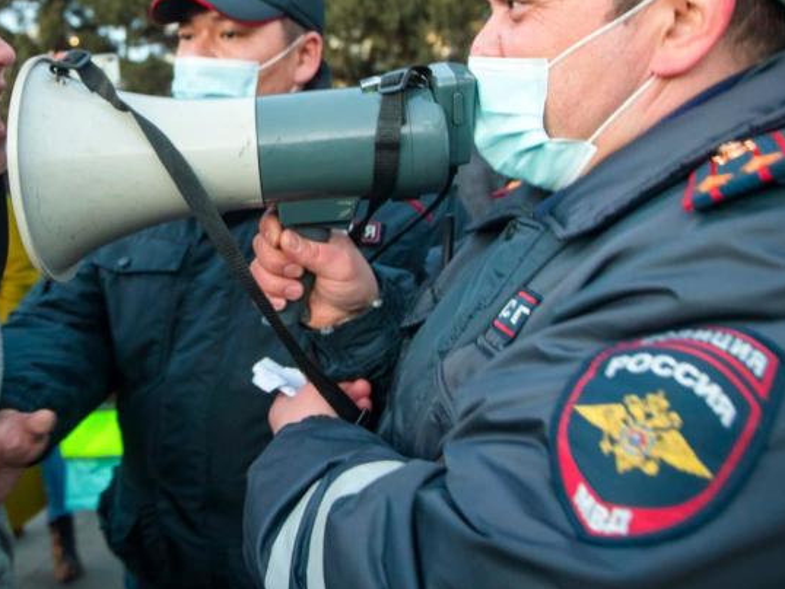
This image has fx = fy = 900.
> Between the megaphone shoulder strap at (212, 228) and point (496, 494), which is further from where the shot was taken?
The farther one is the megaphone shoulder strap at (212, 228).
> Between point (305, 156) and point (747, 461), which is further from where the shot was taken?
The farther one is point (305, 156).
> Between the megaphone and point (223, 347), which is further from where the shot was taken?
The farther one is point (223, 347).
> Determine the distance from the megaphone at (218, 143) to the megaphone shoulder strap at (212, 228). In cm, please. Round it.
6 cm or so.
